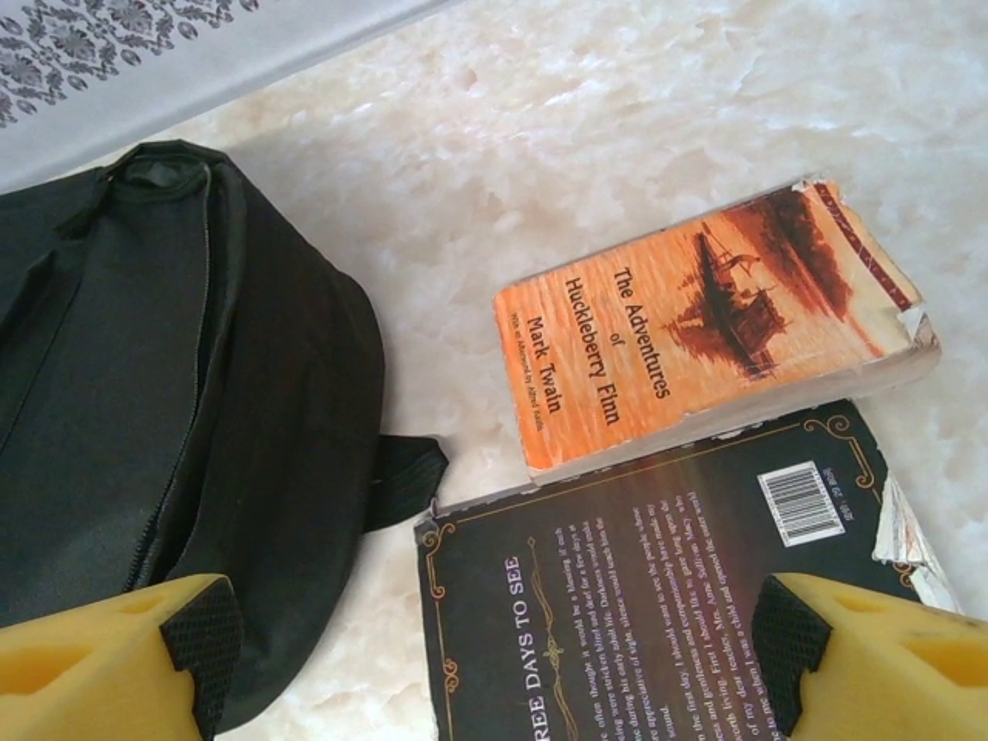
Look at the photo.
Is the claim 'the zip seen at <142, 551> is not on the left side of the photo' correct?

No.

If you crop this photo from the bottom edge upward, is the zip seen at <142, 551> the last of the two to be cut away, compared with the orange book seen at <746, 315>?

No.

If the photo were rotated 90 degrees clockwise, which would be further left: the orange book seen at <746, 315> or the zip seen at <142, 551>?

The zip.

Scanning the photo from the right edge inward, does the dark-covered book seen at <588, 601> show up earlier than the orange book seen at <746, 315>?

No.

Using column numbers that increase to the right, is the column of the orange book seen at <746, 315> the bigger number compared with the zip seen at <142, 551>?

Yes.

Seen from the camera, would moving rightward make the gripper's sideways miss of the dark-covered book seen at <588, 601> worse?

No.

